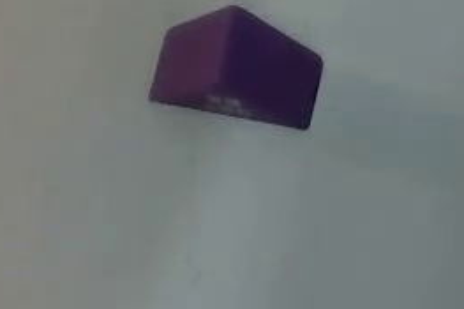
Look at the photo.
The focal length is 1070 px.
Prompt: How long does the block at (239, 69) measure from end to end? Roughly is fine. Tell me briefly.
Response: Probably 0.06m.

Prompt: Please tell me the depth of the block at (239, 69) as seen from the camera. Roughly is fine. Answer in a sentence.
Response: I'd estimate 0.36m.

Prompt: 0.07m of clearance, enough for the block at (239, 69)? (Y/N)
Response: Y.

